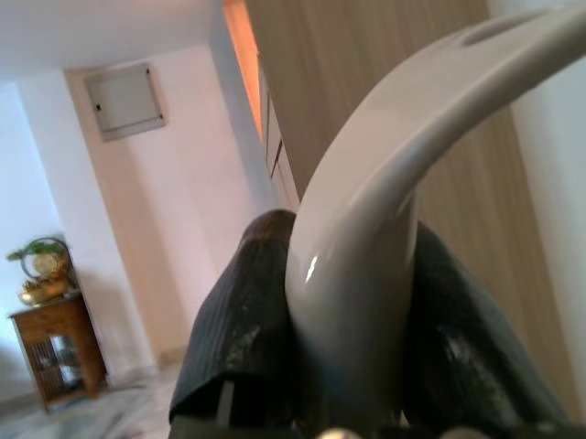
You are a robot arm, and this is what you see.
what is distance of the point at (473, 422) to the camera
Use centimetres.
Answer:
7.1 cm or so.
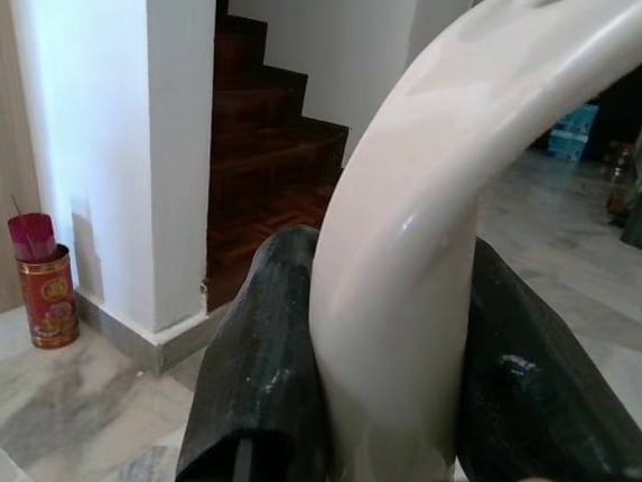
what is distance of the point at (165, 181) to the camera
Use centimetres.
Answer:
83.1 cm or so.
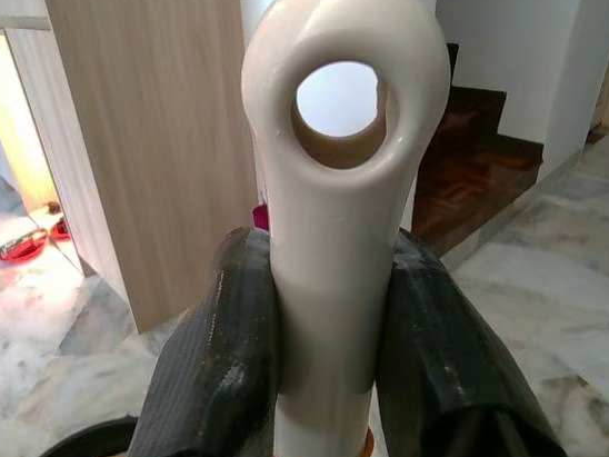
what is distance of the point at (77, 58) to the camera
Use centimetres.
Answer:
85.4 cm or so.
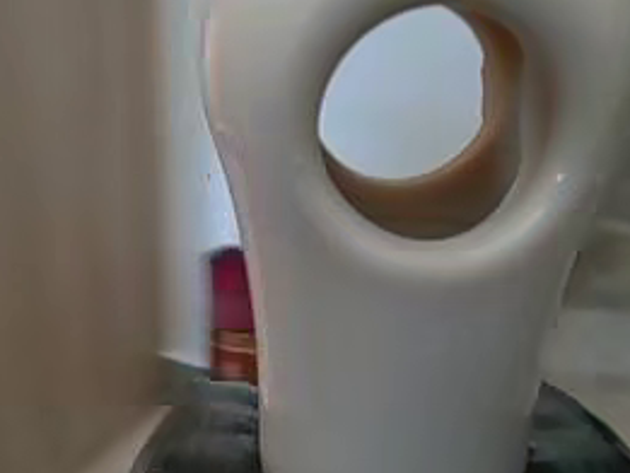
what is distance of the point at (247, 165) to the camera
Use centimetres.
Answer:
6.3 cm or so.
